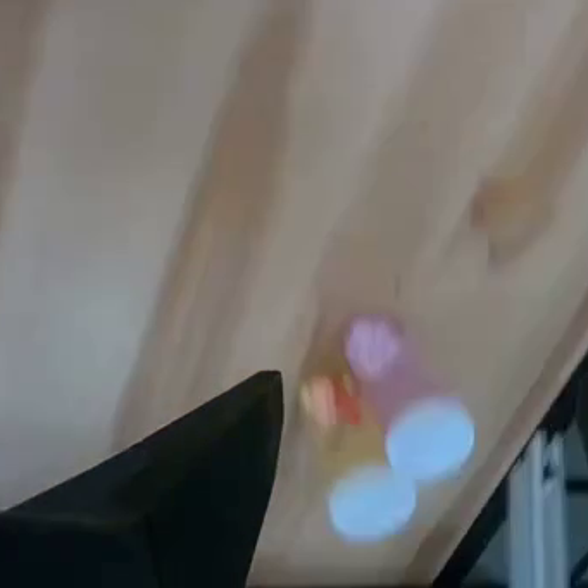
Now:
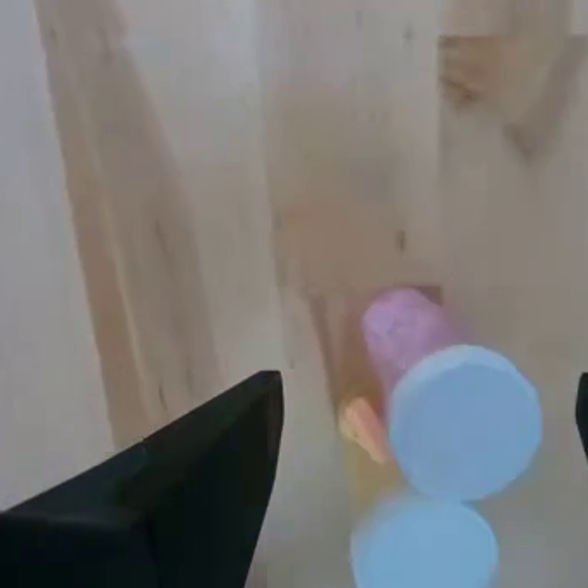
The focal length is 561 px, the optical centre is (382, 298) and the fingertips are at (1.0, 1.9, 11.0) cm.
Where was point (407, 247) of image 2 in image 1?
[401, 292]
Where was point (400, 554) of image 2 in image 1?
[364, 501]
